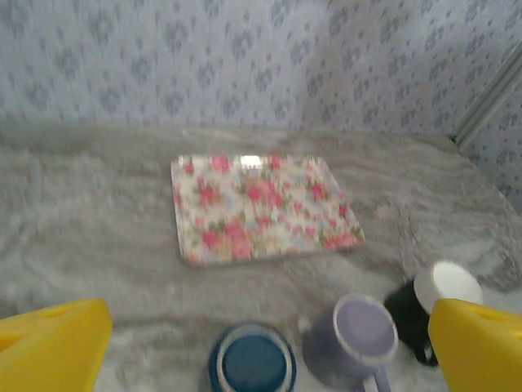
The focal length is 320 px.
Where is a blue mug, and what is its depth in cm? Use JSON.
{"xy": [253, 358], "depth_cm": 29.4}
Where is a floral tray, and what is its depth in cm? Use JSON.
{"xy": [247, 207], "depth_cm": 52.7}
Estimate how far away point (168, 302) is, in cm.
39.6
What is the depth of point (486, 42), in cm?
70.5
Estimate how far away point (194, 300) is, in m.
0.405
